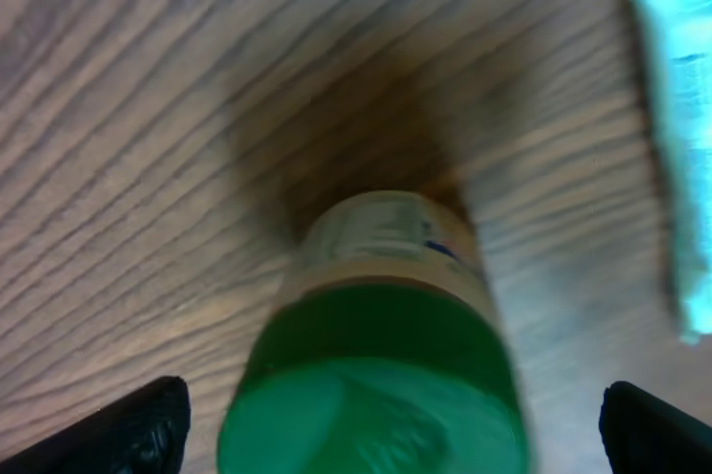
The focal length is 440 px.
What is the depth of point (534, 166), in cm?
14.6
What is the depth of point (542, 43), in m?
0.130
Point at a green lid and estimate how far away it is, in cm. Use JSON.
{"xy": [373, 404], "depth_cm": 7.9}
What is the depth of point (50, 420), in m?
0.206
